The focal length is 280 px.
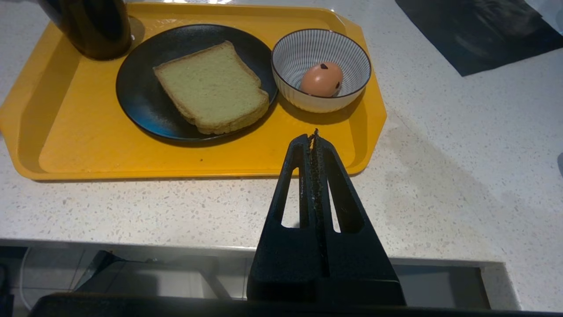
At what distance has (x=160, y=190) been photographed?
1.011ft

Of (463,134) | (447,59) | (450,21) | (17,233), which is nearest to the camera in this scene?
(17,233)

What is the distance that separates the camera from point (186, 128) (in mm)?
329

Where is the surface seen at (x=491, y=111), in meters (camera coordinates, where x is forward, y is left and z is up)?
(0.398, -0.299, 0.068)

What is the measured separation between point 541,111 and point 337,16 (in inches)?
13.04

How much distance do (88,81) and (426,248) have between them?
45.5 cm

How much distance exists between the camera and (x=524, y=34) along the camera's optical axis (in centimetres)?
49.4

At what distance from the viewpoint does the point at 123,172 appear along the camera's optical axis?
0.30 meters

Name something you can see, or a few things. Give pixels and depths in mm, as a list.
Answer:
- yellow tray (65,149): 319 mm

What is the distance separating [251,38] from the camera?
0.40 m

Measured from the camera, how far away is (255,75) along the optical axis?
0.34m

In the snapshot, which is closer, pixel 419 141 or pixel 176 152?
pixel 176 152

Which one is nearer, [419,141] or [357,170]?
[357,170]

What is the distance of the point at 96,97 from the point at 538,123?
1.956 ft

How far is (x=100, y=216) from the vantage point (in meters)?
0.29

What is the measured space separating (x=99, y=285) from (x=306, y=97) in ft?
2.91

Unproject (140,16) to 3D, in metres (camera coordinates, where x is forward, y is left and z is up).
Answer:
(0.429, 0.215, 0.218)

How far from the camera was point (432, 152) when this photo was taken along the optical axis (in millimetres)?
356
